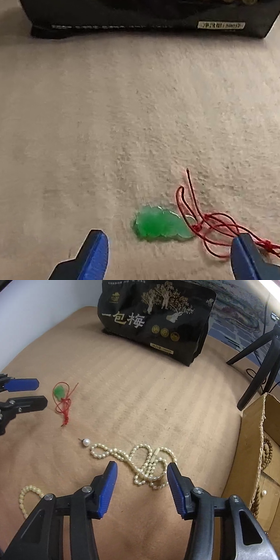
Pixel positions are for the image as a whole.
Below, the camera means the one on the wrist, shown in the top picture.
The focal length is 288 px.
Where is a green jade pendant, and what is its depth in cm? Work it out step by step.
Position in the image: (161, 226)
Edges: (132, 224), (185, 223)
Size in the image = √((185 − 132)² + (224 − 223)²) = 53 px
True size ≈ 2.8 cm
Depth = focal length × true size ÷ size in the image = 288 × 2.8 ÷ 53 = 15.2 cm
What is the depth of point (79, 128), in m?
0.174
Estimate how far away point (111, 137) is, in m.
0.173
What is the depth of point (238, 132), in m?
0.186
